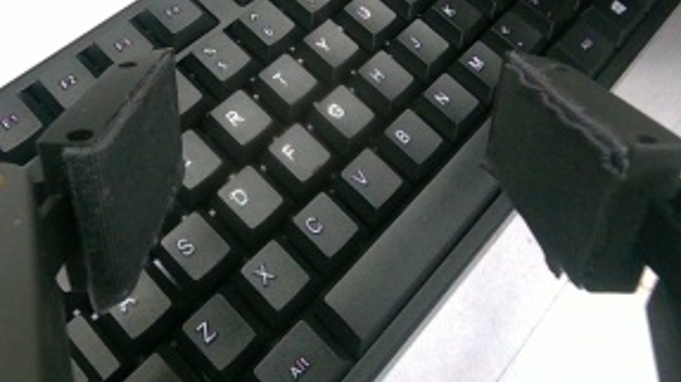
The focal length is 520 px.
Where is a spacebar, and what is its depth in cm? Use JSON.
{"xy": [366, 297], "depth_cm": 13.1}
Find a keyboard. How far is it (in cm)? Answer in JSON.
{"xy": [340, 22], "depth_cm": 17.1}
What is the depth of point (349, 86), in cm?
15.9
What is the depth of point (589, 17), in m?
0.181
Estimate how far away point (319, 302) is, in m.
0.130
